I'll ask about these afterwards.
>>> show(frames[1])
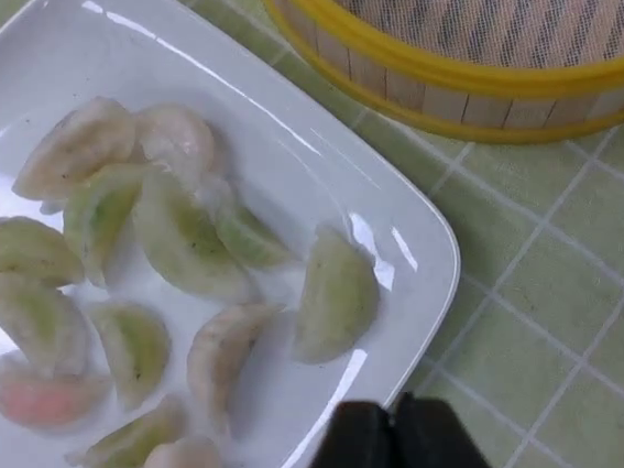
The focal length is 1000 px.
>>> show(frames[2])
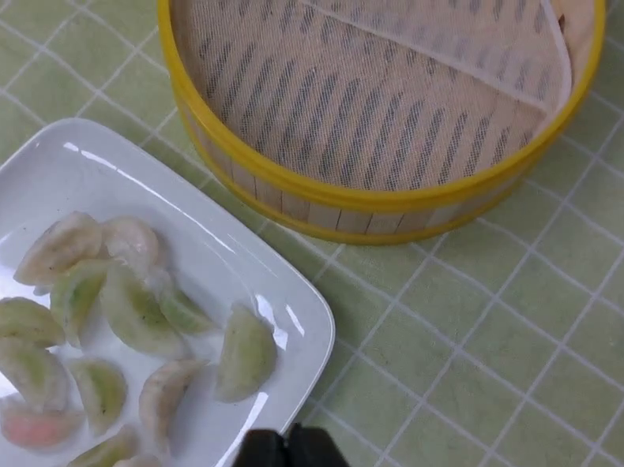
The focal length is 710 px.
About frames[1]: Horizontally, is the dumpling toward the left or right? left
